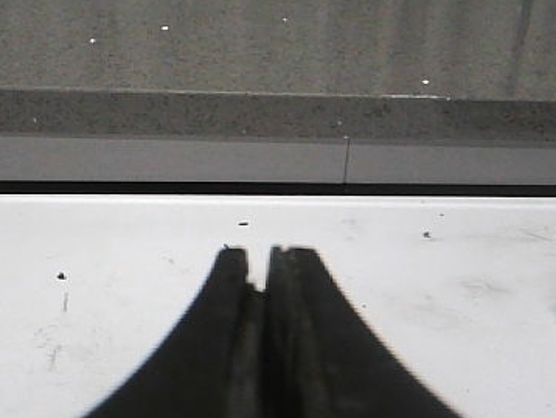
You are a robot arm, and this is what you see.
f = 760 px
### Is point column 354, row 334 more than 0.2 meters from where the picture was taken?
[A] No
[B] Yes
[A] No

### Is point column 253, row 117 more than 1 meter from where the picture was taken?
[A] Yes
[B] No
[B] No

### Is point column 176, row 94 more than 0.4 meters from where the picture was taken?
[A] No
[B] Yes
[B] Yes

### Is point column 317, row 36 more than 1 meter from where the picture was taken?
[A] No
[B] Yes
[A] No

### Is point column 274, row 392 more than 0.13 meters from where the picture was taken?
[A] No
[B] Yes
[A] No

### Is point column 320, row 34 more than 1 meter from where the picture was taken?
[A] No
[B] Yes
[A] No

### Guess how far point column 508, row 56 is from the lens.
[A] 2.473 meters
[B] 0.697 meters
[C] 1.313 meters
[B] 0.697 meters

### how far apart point column 508, row 56 and point column 320, row 34
[A] 0.177 meters
[B] 0.121 meters
[A] 0.177 meters

